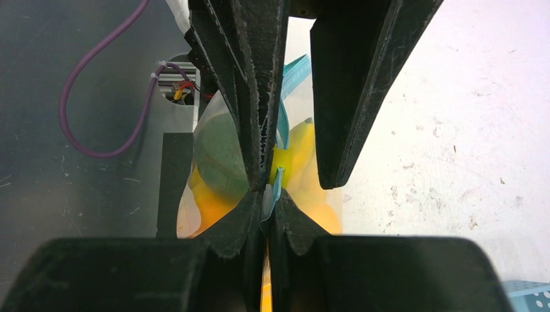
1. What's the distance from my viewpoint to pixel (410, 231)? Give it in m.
Around 0.431 m.
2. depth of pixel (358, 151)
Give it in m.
Looks like 0.104 m.
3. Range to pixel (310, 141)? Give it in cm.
18.2 cm or so.
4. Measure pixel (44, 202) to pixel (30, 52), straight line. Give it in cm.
Roughly 25.6 cm in a straight line.
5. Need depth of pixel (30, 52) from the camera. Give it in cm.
I'd say 46.1 cm.
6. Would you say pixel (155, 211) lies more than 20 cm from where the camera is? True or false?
true
